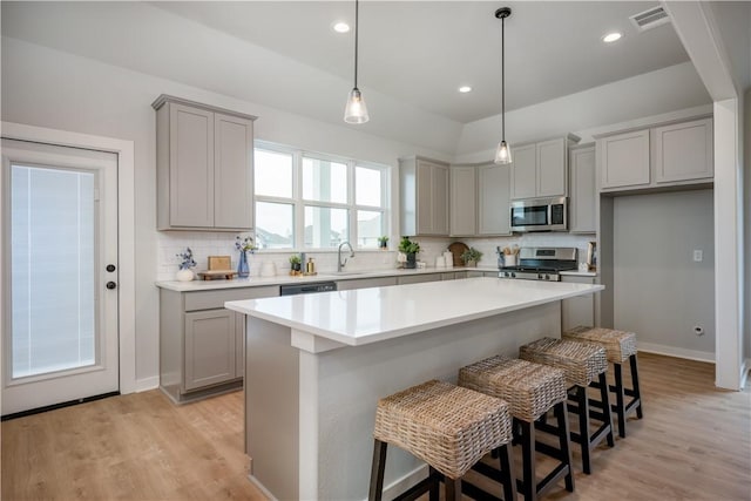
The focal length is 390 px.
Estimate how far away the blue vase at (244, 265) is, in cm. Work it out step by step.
Edge pixels: (243, 250), (243, 278)
True span ≈ 26.9 cm
Span in the image = 278 − 250 = 28 px
Depth = focal length × true span / span in the image = 390 × 26.9 / 28 = 374.7 cm
